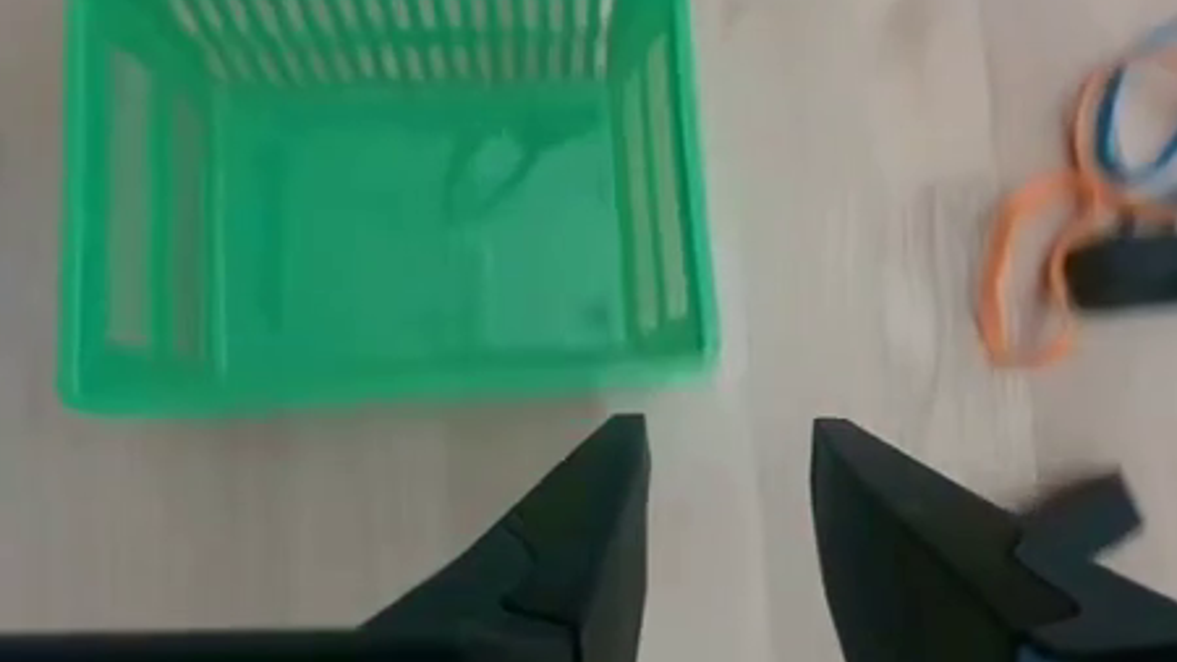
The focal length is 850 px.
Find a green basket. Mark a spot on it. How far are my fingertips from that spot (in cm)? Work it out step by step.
Where the fingertips would meet: pixel (733, 453), depth ≈ 10.9 cm
Green basket: pixel (391, 187), depth ≈ 25.9 cm
Ahead = object depth - fingertip depth = 25.9 - 10.9 = 15.0 cm
Right of the fingertips ≈ -9.0 cm
Down from the fingertips ≈ -5.6 cm
Distance = √(ahead² + right² + down²) = √(15.0² + (-9.0)² + (-5.6)²) = 18.4 cm
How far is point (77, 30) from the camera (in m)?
0.199
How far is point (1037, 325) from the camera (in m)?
0.283
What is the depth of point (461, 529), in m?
0.249
